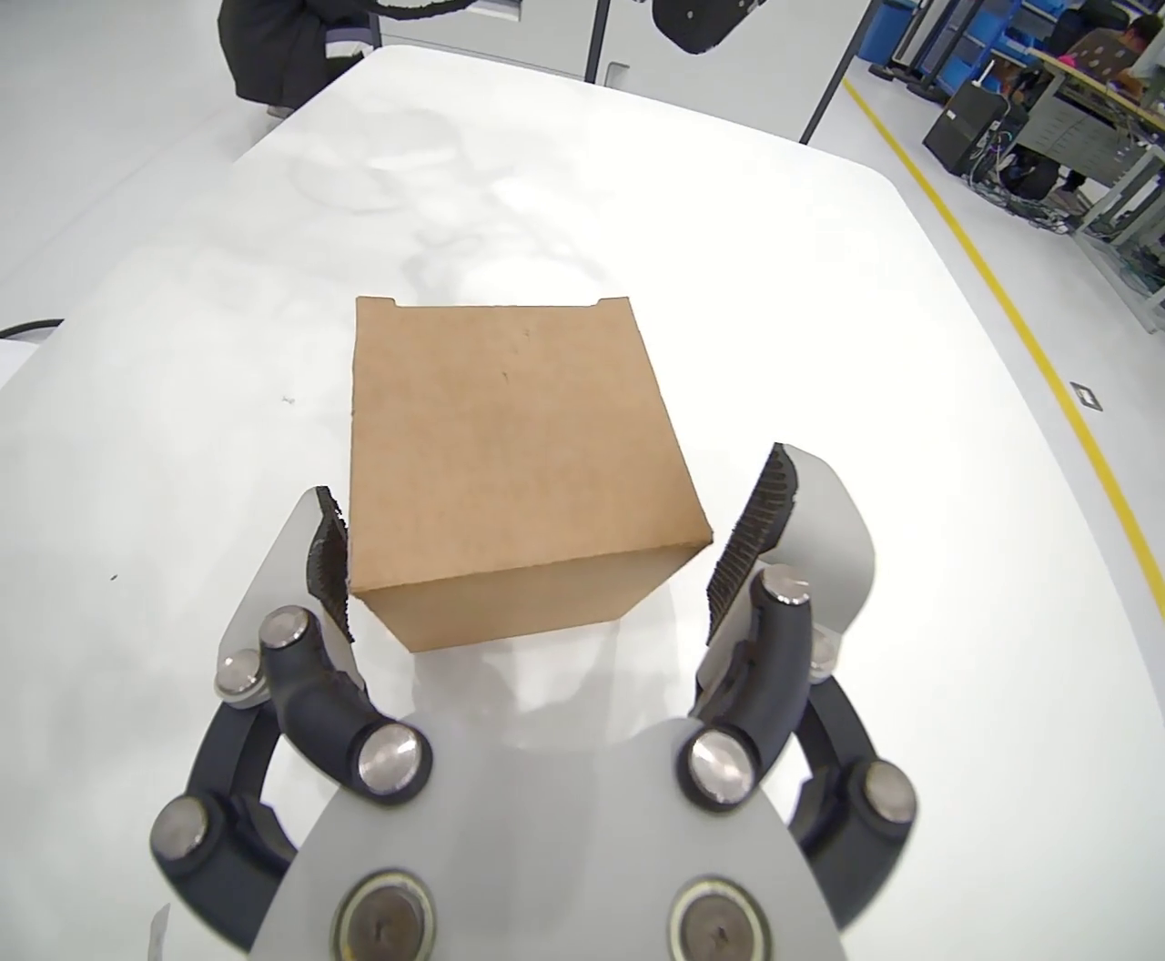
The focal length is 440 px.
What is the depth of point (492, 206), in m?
0.310
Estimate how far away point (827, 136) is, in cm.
231.9
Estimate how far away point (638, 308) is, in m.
0.276
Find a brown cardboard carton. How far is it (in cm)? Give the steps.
Location: (523, 491)
Edge pixels: (352, 474), (689, 476)
Apparent span = sqrt((689 - 352)**2 + (476 - 474)**2) = 337 px
Physical span ~ 8.0 cm
Distance = focal length * physical span / apparent span = 440 * 8.0 / 337 = 10.4 cm
